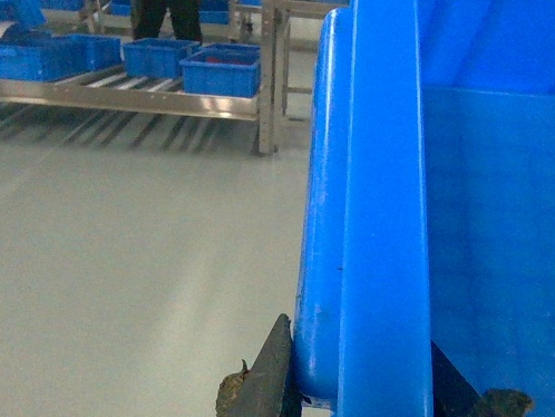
- Which is at less depth: the point at (388, 329) or the point at (495, 30)?
= point at (388, 329)
- How far is the point at (388, 59) from me, looking through this camera (centimeters)?
= 9.6
- In this picture, how far from the camera is the point at (528, 15) (centimeters)?
= 23.2
- Camera distance of the point at (490, 326) (centimeters)?
= 22.8
- Who is nearer to the camera, the point at (461, 313) or the point at (350, 236)?
= point at (350, 236)
